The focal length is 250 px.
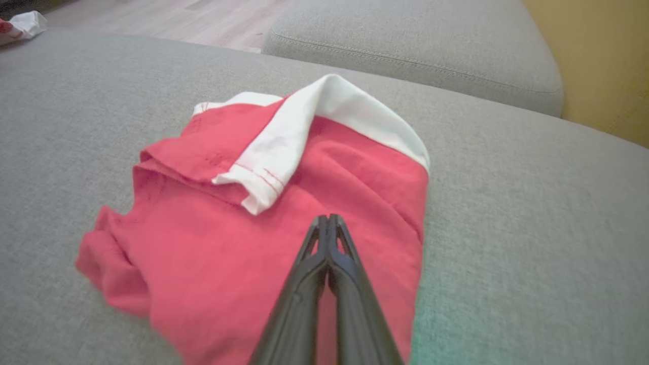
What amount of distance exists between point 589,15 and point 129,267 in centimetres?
74.2

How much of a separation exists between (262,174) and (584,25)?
0.671m

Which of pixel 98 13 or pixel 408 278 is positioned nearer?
pixel 408 278

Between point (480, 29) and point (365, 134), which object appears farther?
point (480, 29)

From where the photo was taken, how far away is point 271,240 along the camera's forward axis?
0.105m

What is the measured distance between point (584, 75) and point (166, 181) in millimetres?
622

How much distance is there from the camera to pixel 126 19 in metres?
1.310

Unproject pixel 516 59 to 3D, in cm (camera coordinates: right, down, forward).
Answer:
(31.9, -23.7, 40.0)

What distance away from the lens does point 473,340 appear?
0.125 metres

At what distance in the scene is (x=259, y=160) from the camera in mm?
117

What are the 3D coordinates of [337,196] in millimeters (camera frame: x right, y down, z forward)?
(7, -3, 130)

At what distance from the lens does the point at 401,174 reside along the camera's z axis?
14.4 centimetres

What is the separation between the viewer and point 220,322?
0.293 ft

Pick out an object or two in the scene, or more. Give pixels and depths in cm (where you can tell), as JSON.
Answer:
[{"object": "white band", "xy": [284, 147]}, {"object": "folded red garment", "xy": [203, 253], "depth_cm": 10.0}]

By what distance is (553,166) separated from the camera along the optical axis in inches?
8.18

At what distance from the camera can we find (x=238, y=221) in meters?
0.109

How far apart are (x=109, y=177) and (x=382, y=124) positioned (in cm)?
18.8

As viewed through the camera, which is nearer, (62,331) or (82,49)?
(62,331)
